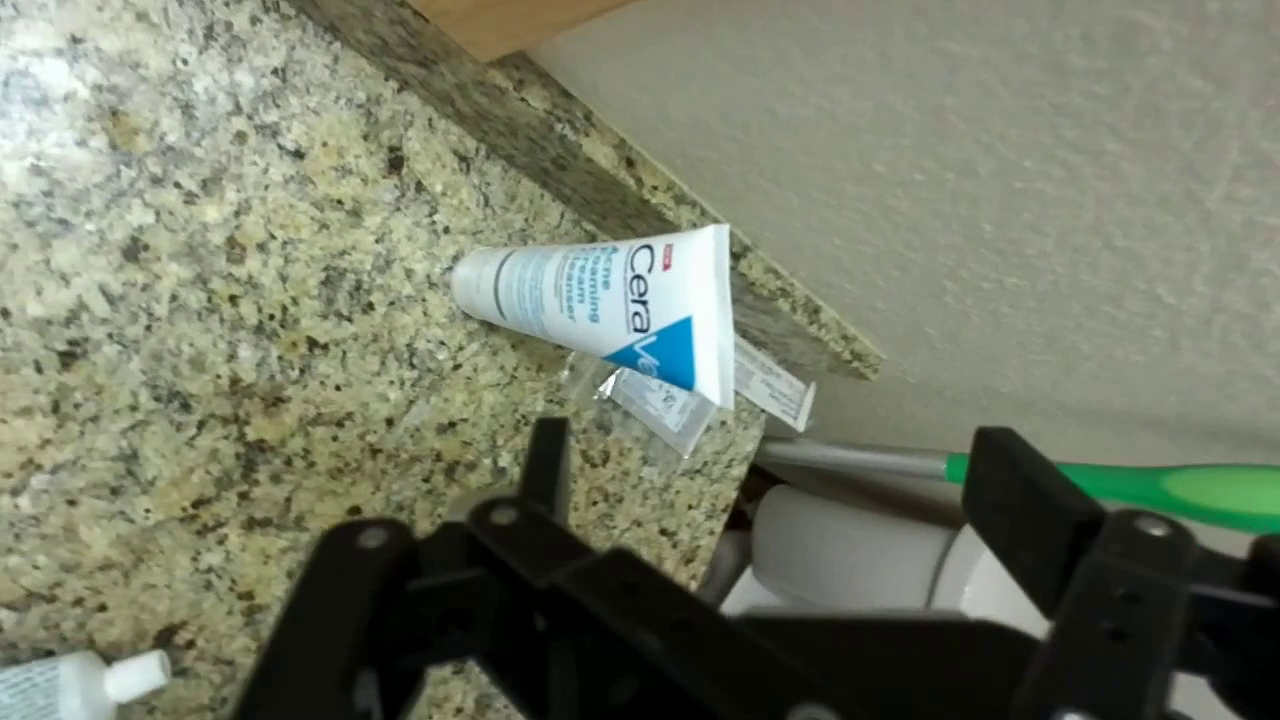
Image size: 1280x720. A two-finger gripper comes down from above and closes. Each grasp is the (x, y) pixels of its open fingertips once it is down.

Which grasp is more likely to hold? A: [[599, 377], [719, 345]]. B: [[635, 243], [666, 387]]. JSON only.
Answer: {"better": "A", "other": "finger_hits_object"}

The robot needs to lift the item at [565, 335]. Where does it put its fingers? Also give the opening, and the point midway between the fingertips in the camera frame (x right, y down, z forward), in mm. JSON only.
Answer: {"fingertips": [[660, 203], [660, 412]], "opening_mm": 74, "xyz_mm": [7, -19, 259]}

